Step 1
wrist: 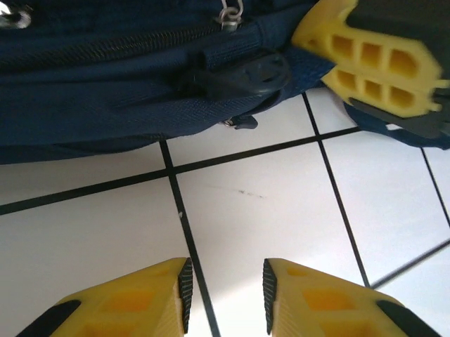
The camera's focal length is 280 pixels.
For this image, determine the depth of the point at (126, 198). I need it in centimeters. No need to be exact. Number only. 13
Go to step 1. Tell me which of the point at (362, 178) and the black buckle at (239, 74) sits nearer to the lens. black buckle at (239, 74)
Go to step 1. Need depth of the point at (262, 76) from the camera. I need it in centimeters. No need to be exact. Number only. 9
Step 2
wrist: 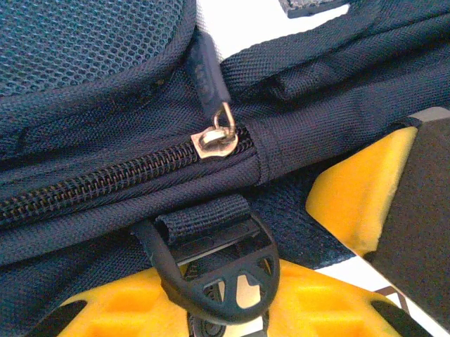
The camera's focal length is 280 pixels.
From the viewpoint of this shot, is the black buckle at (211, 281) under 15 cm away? yes
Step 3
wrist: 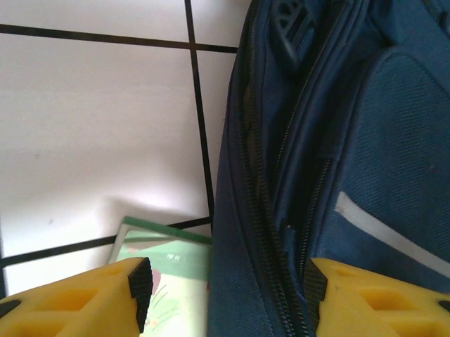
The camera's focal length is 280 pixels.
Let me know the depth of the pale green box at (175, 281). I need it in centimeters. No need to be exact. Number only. 14
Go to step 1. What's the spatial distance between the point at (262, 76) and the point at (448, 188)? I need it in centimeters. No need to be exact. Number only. 22
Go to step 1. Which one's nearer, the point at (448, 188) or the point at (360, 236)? point at (360, 236)
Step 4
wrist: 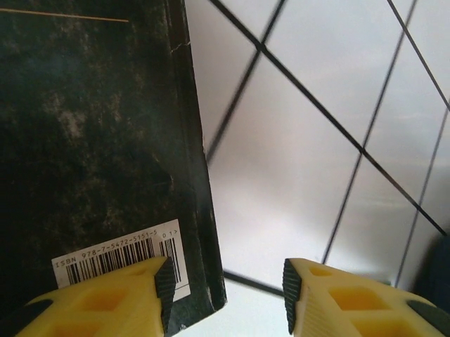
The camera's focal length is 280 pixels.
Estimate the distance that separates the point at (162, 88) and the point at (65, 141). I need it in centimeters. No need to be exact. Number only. 3
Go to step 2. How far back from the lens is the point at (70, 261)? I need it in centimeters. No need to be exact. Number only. 8
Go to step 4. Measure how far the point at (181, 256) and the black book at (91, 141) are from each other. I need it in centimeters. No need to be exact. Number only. 5
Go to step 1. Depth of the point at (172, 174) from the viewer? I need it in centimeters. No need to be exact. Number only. 14
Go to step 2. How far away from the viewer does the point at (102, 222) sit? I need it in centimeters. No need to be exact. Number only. 7
